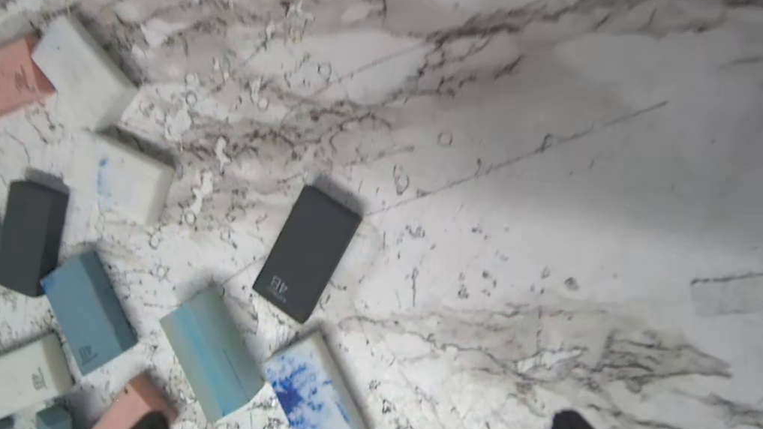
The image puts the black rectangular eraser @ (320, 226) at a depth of 20cm.
